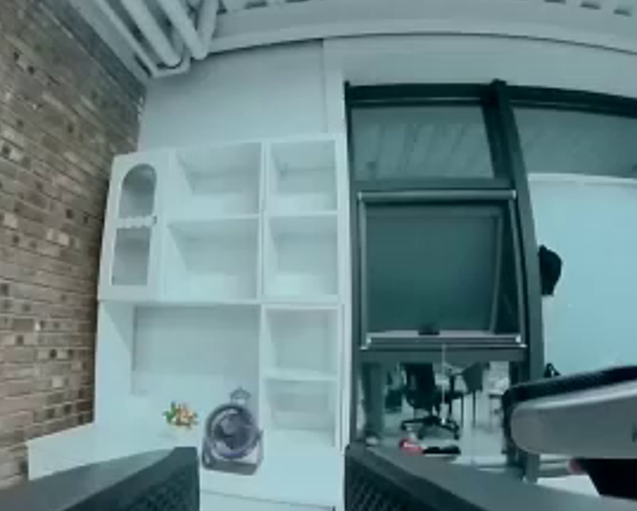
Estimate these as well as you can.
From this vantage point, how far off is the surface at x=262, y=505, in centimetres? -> Around 82.3 centimetres.
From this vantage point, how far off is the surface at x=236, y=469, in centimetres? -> Around 91.4 centimetres.
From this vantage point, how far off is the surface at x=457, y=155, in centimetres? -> Around 207.8 centimetres.
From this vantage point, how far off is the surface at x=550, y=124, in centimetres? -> Around 200.5 centimetres.
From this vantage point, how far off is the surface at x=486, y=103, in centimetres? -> Around 209.4 centimetres.
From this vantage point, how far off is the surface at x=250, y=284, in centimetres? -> Around 152.7 centimetres.
